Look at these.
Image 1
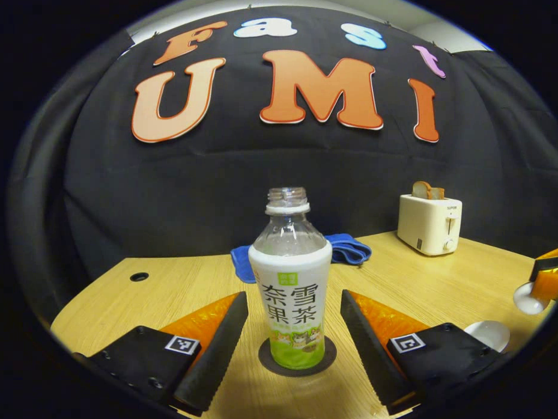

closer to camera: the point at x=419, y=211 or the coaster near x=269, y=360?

coaster near x=269, y=360

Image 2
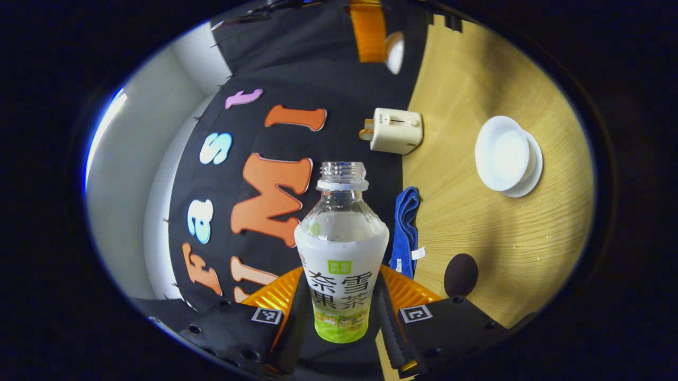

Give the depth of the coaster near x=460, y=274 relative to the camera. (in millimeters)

183

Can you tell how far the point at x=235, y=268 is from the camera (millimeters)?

535

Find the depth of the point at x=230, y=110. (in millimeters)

714

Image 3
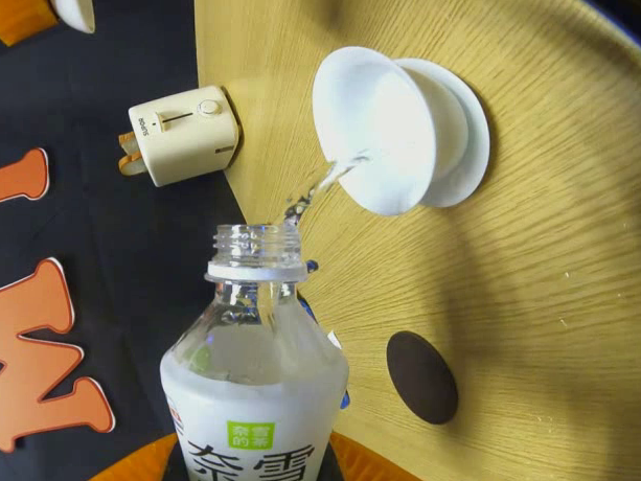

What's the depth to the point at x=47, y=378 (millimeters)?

383

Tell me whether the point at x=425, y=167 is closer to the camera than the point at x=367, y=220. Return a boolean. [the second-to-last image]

false

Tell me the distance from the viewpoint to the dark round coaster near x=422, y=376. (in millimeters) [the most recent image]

239

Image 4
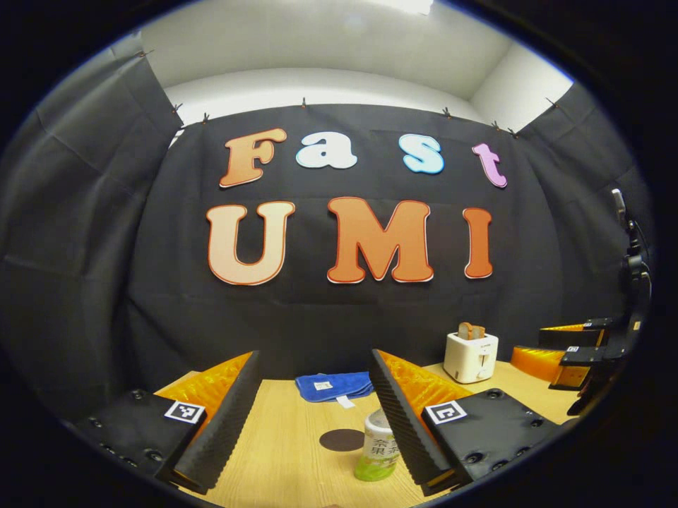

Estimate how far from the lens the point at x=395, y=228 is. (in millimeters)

731

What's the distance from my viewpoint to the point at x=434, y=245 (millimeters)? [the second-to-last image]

193

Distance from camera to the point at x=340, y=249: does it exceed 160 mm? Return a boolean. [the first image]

true

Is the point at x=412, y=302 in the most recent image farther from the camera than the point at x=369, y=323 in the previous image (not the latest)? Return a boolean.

true

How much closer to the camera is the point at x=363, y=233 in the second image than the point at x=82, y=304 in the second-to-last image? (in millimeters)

373

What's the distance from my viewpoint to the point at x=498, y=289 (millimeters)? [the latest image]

759

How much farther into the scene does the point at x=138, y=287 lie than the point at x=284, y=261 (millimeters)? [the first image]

207

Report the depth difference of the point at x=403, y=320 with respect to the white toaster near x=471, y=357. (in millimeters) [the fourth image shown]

185

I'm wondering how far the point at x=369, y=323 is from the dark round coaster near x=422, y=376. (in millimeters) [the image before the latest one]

77

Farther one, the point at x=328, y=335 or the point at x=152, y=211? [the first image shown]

point at x=152, y=211

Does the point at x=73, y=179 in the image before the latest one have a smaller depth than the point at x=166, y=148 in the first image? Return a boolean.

false

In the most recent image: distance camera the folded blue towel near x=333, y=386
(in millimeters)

566

